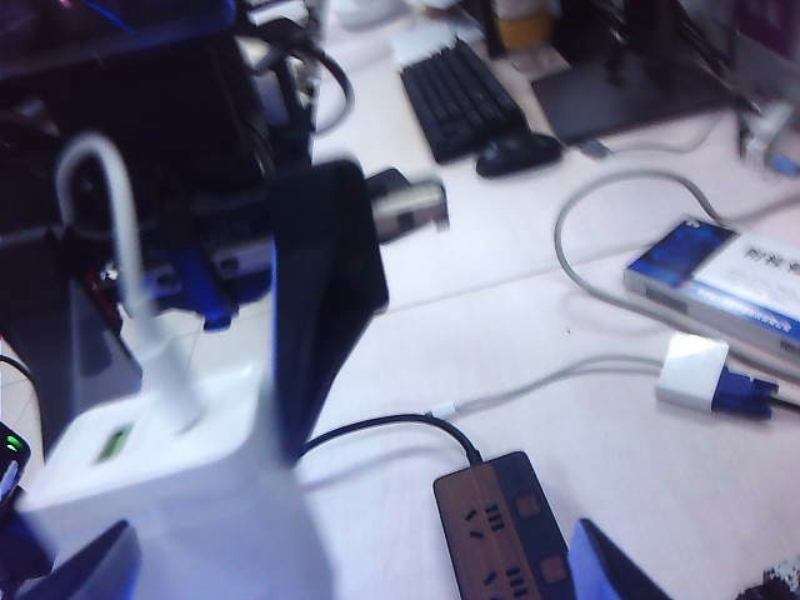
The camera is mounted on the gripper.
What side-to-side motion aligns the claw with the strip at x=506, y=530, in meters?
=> Right 0.069 meters.
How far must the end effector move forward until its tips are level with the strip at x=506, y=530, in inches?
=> 6.7 inches.
